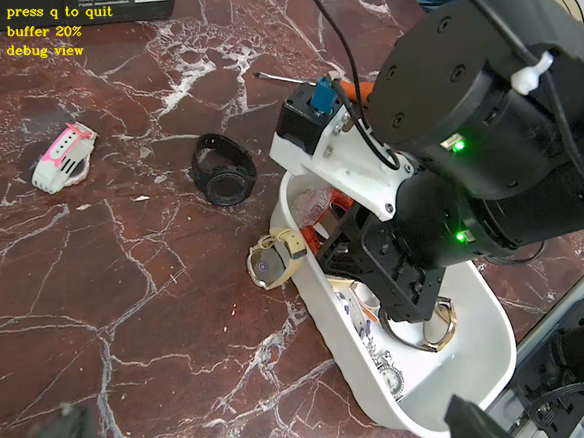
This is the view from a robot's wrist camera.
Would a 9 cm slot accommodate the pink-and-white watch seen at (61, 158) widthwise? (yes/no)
yes

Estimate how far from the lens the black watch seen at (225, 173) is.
35.9 cm

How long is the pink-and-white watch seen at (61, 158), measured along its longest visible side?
6.3 cm

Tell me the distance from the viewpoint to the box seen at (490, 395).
32.2 cm

